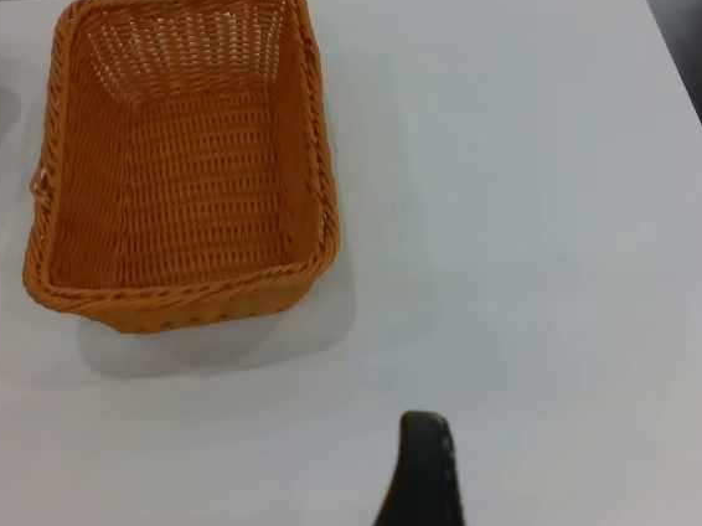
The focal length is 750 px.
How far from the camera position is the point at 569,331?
1.732 ft

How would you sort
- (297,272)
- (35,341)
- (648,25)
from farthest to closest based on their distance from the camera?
(648,25) → (35,341) → (297,272)

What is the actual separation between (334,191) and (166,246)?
15.7 cm

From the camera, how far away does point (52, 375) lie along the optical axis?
523 mm

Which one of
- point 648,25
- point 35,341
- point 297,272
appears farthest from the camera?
point 648,25

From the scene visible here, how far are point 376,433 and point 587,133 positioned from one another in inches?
12.26

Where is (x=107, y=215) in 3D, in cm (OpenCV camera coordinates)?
(-18.6, -3.7, 57.4)

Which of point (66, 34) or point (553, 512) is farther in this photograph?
point (66, 34)

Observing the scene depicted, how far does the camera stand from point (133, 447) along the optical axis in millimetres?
493

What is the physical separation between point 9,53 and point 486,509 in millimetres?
735

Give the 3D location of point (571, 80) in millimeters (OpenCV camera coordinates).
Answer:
(190, -159, 662)

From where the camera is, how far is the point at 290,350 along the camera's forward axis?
527 mm

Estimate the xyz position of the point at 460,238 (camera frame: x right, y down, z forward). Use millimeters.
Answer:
(83, -18, 574)

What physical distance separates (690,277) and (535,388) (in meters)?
0.147

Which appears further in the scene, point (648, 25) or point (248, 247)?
point (648, 25)

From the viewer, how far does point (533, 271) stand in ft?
1.825

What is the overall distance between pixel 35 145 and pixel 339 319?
0.313 metres

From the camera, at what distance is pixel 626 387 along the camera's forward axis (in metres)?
0.505

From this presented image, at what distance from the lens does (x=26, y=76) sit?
2.261 ft

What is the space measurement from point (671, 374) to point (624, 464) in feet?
0.243

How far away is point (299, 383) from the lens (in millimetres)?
513

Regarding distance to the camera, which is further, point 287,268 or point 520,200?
point 520,200

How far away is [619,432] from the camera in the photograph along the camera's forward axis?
488mm
